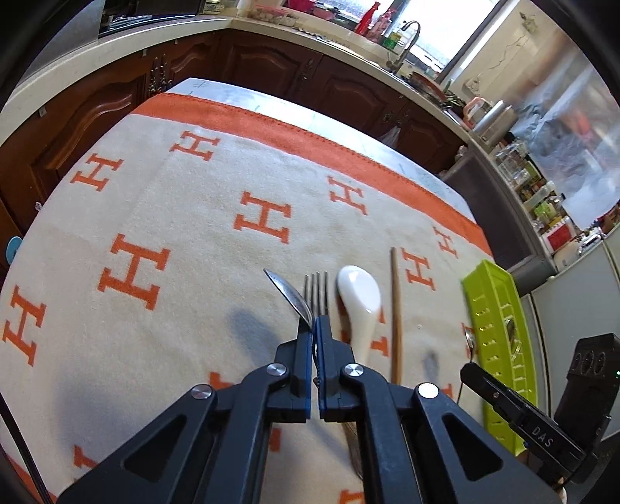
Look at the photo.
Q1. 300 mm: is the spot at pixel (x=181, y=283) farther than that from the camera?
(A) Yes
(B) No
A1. B

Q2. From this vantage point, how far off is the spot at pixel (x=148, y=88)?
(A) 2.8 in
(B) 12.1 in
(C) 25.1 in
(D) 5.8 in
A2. B

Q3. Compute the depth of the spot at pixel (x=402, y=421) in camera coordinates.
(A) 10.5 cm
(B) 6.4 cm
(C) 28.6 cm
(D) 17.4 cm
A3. B

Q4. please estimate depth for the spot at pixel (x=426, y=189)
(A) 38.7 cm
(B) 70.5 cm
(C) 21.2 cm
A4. A

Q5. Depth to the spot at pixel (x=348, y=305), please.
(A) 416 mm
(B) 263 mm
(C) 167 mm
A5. C

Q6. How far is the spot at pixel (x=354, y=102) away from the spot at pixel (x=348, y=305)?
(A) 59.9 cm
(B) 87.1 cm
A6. B

